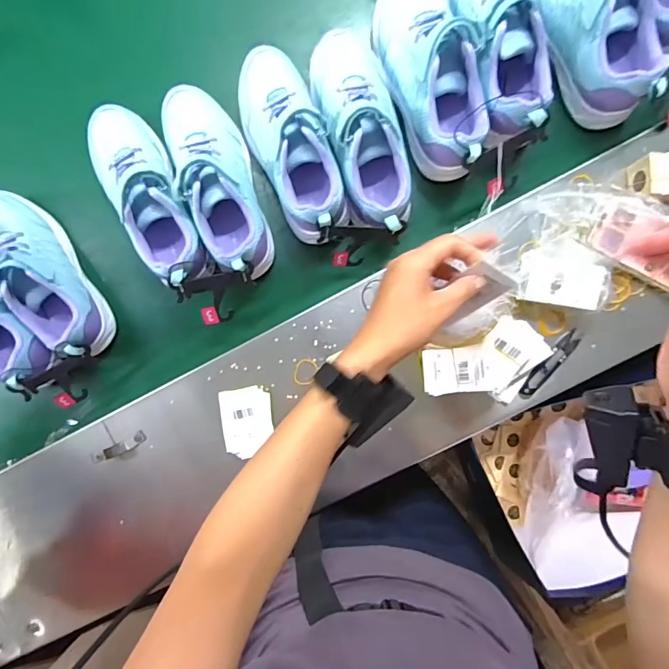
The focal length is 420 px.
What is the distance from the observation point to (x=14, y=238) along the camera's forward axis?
484 mm

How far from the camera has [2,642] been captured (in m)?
0.518

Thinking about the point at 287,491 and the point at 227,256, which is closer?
the point at 287,491

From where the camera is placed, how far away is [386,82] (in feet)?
1.760

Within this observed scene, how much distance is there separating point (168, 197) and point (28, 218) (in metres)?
0.197

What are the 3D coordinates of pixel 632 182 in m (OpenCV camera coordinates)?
(0.353, -0.178, 0.542)

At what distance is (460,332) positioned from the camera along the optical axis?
41.2 cm

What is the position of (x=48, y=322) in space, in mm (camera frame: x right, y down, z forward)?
(-373, -14, 517)

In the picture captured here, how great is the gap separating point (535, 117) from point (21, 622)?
92.1 cm

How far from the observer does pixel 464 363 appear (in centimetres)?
47.6

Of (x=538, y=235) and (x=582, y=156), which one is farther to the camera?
(x=582, y=156)

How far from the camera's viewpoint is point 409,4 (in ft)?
1.697

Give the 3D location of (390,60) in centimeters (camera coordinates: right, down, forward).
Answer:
(6.4, -32.7, 53.4)

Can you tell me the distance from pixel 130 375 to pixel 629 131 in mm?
716

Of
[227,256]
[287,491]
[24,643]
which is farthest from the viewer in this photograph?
[24,643]

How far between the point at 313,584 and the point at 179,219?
1.382 ft

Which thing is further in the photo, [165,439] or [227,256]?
[165,439]

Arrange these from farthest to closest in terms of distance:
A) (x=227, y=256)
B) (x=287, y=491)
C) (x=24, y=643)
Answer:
(x=24, y=643) → (x=227, y=256) → (x=287, y=491)

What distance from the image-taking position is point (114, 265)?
0.552 meters

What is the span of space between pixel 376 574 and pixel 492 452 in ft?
1.242

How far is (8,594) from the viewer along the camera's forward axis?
51.9 centimetres

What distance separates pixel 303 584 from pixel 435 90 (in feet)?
1.798

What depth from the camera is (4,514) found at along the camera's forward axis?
1.706ft
